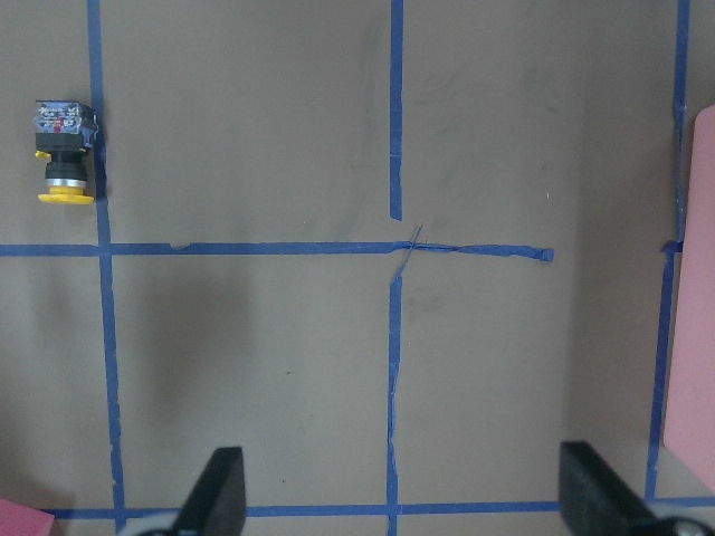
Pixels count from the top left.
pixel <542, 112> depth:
43 centimetres
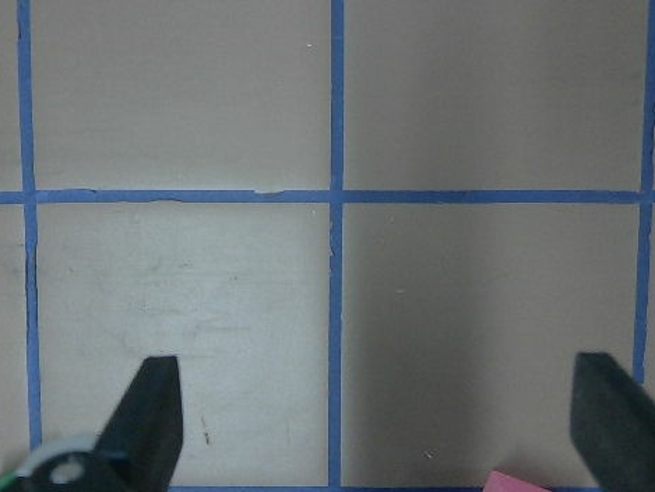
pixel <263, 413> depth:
53 centimetres
